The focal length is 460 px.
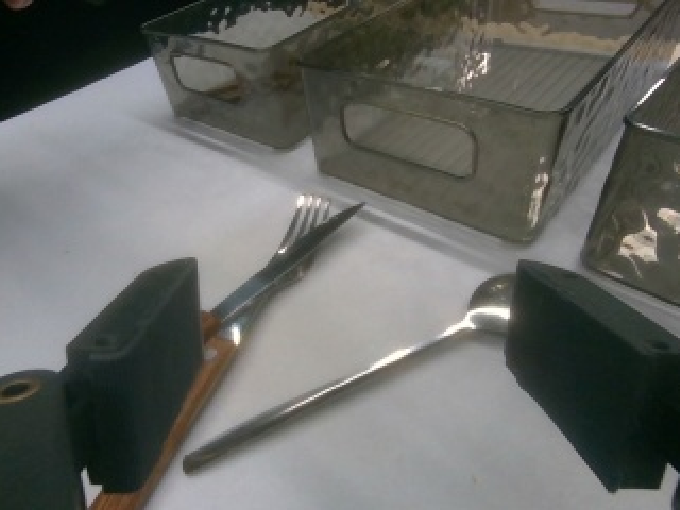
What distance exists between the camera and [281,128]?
0.332 metres

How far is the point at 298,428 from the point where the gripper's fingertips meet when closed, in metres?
0.100

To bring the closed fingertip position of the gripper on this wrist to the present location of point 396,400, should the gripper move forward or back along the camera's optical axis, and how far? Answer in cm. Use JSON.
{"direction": "forward", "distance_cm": 8.0}

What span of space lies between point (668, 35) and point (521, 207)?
0.620ft

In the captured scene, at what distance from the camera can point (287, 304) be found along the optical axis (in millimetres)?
236

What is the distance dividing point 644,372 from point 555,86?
361mm

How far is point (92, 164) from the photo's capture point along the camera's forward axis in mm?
365

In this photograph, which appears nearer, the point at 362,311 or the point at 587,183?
the point at 362,311

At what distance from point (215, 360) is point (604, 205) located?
0.598 feet

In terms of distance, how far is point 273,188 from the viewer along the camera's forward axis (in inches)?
12.35

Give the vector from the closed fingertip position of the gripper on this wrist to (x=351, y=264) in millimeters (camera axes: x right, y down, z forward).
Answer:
(4, -1, 140)

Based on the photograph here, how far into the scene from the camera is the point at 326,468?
0.574ft

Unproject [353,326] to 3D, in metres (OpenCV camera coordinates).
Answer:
(0.006, 0.034, 0.223)

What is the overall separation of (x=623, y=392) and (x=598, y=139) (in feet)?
0.779

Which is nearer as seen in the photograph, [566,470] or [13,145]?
[566,470]

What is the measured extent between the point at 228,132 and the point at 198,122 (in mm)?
39

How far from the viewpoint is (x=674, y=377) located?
6.8 cm

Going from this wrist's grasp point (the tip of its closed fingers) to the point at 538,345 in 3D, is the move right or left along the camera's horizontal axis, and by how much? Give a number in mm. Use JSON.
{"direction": "right", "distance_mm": 37}

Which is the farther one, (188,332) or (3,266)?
(3,266)

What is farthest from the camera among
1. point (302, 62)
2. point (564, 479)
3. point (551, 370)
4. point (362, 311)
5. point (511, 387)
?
point (302, 62)

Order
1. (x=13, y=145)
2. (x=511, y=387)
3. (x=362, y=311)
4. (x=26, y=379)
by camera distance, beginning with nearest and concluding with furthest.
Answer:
(x=26, y=379), (x=511, y=387), (x=362, y=311), (x=13, y=145)

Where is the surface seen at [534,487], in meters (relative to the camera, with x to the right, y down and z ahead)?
(0.067, 0.081, 0.164)

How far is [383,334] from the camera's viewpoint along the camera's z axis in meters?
0.217

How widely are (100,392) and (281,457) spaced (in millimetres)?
130

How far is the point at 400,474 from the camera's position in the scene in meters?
0.171

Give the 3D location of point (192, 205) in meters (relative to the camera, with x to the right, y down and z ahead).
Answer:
(-0.101, -0.034, 0.309)

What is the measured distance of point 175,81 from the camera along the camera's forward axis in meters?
0.379
